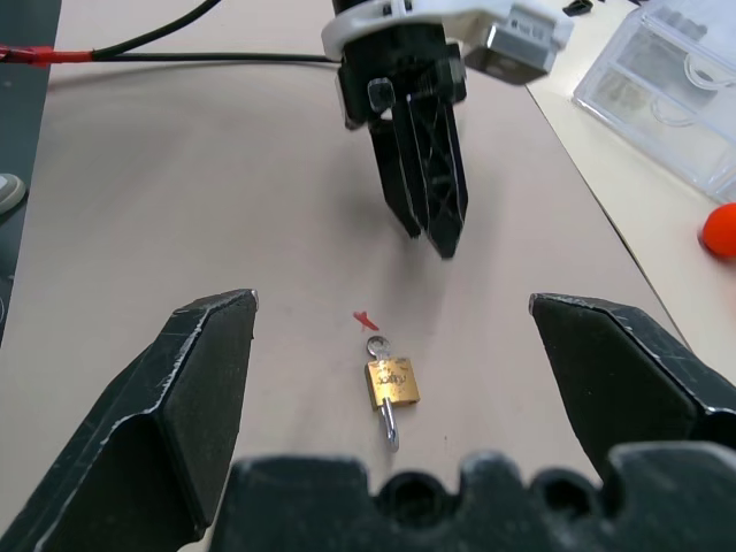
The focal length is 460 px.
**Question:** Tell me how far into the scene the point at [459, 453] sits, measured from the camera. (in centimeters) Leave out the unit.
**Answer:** 21.4

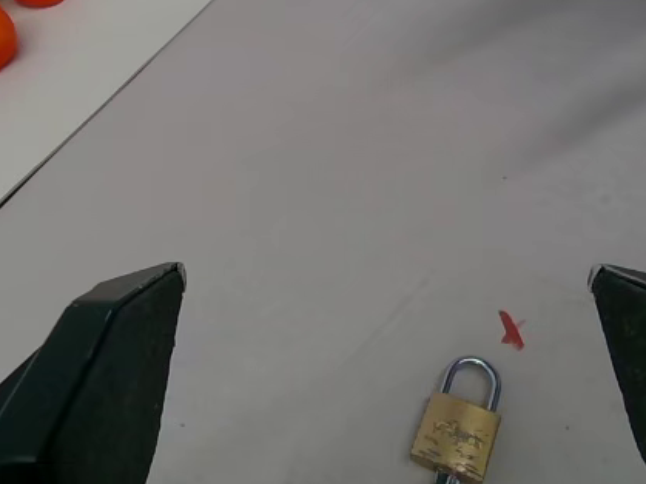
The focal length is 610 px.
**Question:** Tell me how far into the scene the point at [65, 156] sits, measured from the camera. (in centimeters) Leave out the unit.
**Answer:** 26.9

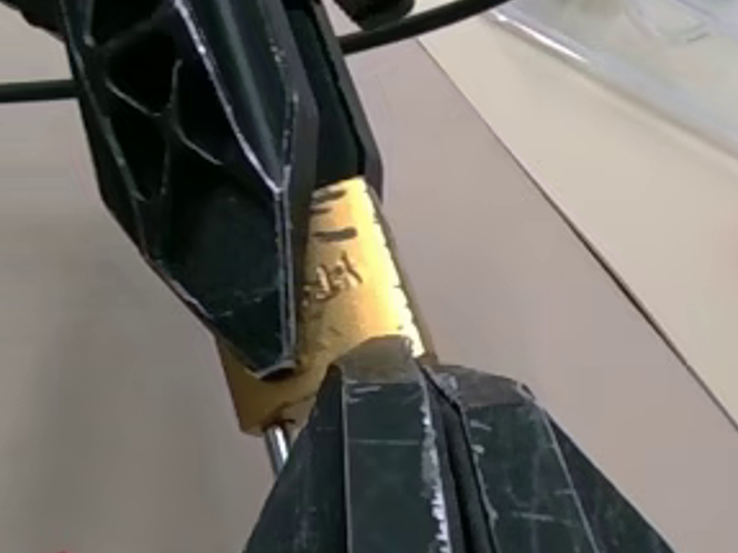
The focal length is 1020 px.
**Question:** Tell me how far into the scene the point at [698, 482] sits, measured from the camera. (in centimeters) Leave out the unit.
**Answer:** 30.3

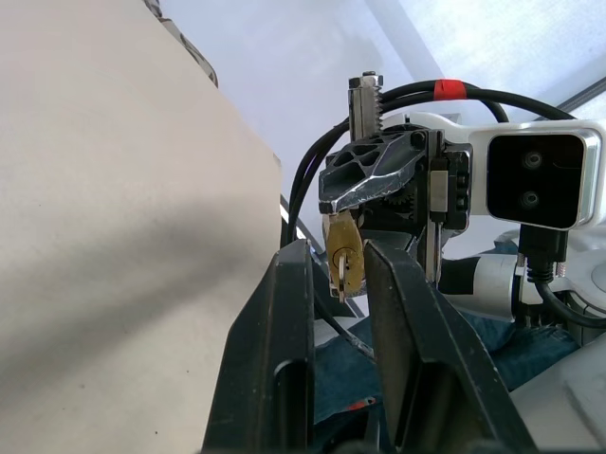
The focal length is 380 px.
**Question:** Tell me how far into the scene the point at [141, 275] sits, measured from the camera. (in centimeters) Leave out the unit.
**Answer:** 24.4

